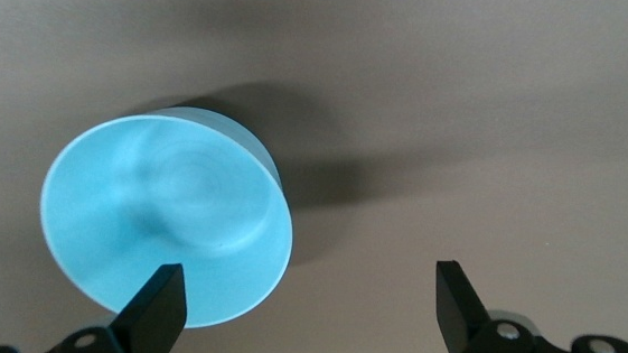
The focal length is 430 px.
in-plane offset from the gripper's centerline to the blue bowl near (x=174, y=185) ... Left: 9cm, up: 1cm.
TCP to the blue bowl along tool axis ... 9cm.
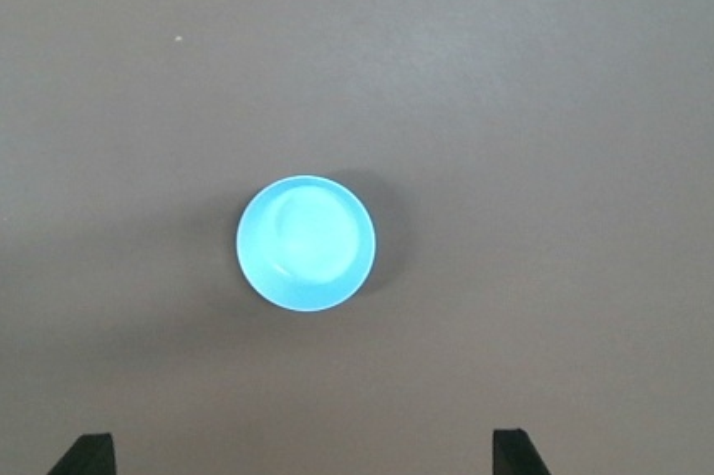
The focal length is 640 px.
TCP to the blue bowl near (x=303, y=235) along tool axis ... 43cm.
